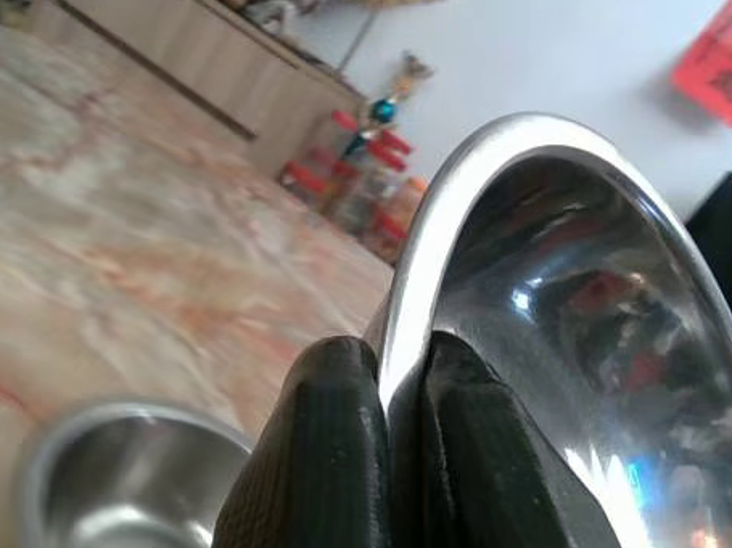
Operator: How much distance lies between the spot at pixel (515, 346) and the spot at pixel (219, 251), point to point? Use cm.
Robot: 44.4 cm
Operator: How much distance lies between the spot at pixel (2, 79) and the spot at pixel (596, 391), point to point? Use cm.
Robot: 64.2 cm
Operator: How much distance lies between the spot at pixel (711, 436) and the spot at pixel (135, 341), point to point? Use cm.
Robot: 29.4 cm
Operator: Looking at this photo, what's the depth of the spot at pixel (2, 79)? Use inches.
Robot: 24.6 in
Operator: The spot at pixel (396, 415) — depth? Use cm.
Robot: 8.0 cm
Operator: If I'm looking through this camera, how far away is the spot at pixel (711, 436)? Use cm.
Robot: 19.2 cm
